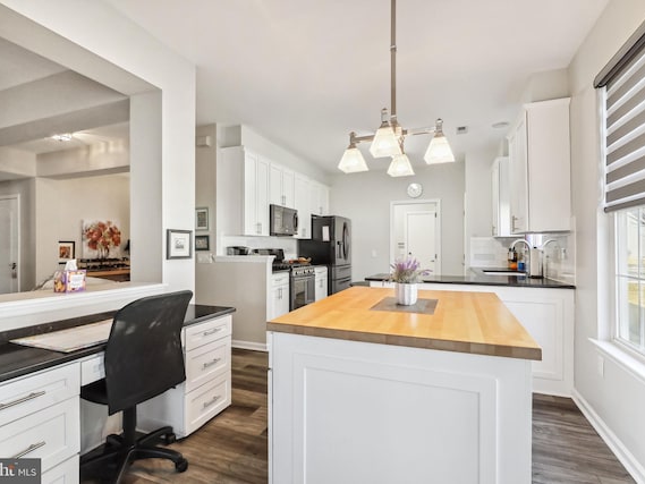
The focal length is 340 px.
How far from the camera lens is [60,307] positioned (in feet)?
6.30

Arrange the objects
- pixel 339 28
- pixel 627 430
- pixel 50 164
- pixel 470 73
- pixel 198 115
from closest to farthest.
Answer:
pixel 627 430, pixel 339 28, pixel 470 73, pixel 198 115, pixel 50 164

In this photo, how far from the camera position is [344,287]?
604 cm

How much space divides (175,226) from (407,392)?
6.81ft

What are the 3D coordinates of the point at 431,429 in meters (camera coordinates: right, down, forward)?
(0.39, 0.66, 1.20)

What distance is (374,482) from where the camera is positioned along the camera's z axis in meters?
1.27

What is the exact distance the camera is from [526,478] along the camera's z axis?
1089 mm

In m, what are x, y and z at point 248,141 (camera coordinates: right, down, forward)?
(-0.95, -1.30, 4.36)

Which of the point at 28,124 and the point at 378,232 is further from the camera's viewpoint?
the point at 378,232

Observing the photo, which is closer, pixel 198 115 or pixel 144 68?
pixel 144 68

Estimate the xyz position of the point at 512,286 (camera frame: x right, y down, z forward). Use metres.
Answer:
(1.56, 0.36, 2.75)

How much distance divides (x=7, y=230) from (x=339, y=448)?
21.2 feet

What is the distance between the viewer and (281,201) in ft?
16.4

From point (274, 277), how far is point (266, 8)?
8.68ft

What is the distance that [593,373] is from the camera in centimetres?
226

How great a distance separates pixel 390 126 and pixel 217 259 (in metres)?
2.90

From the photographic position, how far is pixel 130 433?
1801 mm

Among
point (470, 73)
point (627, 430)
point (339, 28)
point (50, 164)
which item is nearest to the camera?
point (627, 430)

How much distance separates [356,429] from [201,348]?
127 centimetres

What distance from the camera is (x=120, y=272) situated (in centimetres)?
597

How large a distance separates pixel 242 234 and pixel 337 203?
3084mm

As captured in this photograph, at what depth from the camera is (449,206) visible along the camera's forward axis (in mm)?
6112
